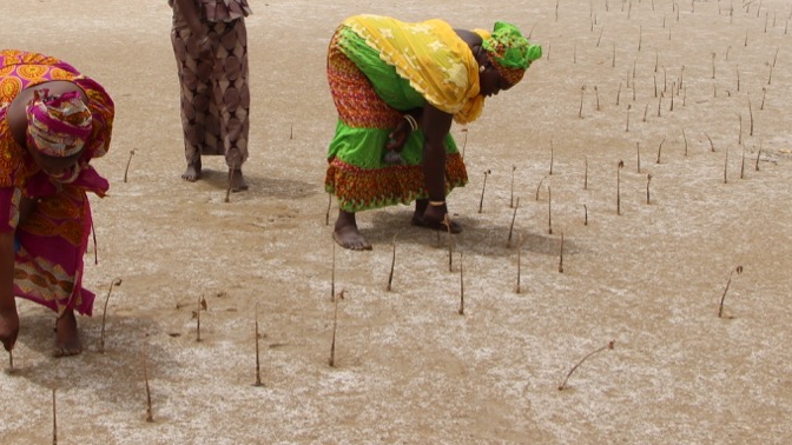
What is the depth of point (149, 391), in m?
4.38
